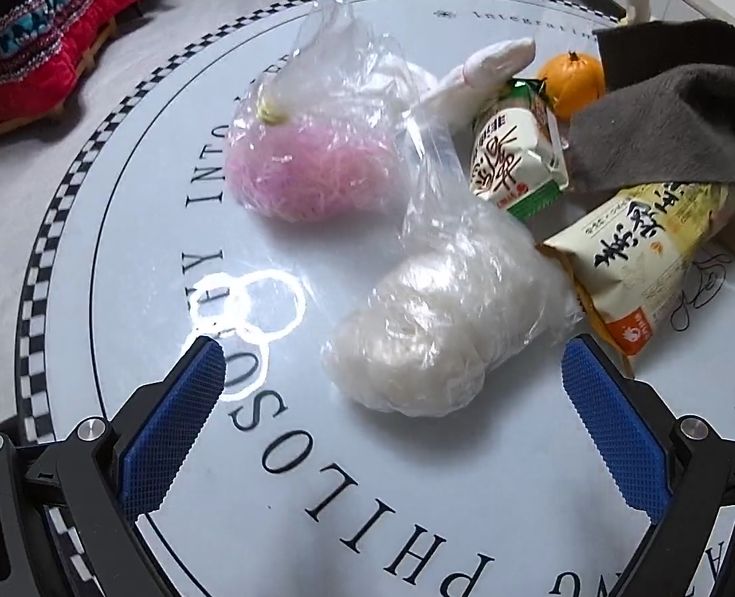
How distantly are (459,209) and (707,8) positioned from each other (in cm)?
158.7

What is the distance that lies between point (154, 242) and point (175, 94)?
0.16 metres

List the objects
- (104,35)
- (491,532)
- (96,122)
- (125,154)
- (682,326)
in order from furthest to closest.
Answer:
1. (104,35)
2. (96,122)
3. (125,154)
4. (682,326)
5. (491,532)

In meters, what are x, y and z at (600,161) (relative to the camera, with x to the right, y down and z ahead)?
(0.123, -0.069, 0.186)

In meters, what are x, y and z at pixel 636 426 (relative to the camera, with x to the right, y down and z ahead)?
(0.055, 0.029, 0.072)

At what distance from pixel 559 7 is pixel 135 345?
2.001 feet

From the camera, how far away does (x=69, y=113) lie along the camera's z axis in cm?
98.6

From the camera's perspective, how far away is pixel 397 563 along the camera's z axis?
13.9 cm

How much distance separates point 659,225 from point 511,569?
0.16 metres

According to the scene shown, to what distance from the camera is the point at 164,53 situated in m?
1.14

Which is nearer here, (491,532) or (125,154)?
(491,532)

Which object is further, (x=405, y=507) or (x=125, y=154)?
(x=125, y=154)

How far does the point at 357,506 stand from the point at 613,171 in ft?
0.66

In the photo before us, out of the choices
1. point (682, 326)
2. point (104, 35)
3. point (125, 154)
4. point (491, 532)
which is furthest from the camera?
point (104, 35)

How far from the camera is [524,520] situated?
14.5 centimetres

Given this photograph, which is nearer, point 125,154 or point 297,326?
point 297,326

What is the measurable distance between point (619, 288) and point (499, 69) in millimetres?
136

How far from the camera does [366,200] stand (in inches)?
8.30

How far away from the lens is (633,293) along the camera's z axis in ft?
0.52

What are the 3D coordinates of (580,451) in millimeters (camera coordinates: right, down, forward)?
(92, 72, 159)

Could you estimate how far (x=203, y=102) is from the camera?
28.1 centimetres

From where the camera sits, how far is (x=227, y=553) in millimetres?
139

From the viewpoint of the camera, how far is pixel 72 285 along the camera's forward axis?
7.77 inches
